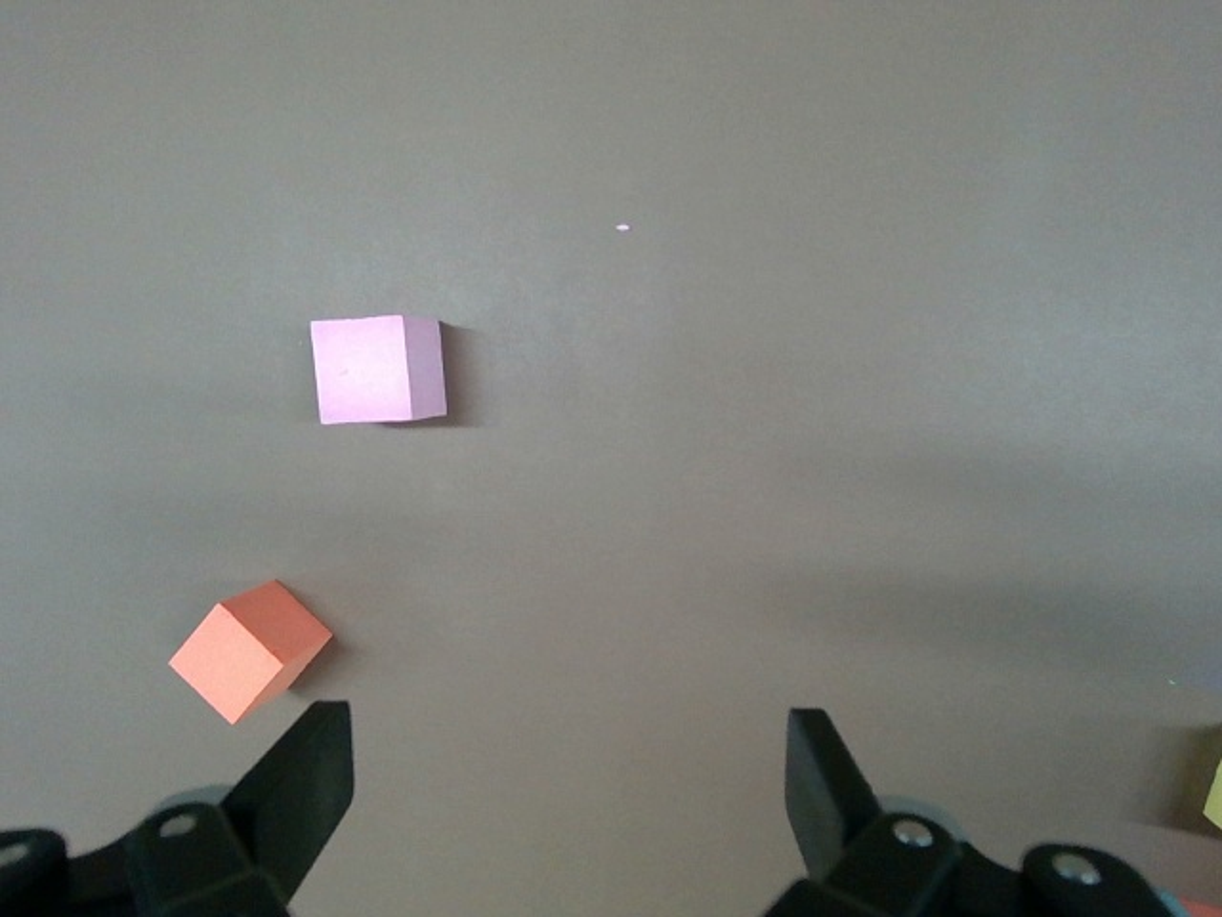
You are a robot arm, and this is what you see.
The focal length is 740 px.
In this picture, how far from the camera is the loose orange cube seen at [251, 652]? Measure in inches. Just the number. 18.7
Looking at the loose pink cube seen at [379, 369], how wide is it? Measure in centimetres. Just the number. 8.0
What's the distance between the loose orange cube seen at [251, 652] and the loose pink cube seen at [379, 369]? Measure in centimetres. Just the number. 20.3
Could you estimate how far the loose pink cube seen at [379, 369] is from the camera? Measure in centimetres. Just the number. 44.3
